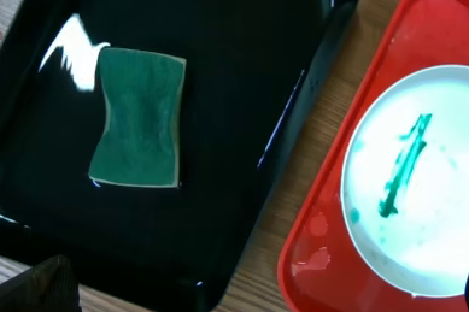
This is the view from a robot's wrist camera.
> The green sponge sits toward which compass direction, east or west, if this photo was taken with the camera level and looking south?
east
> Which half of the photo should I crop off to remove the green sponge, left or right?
left
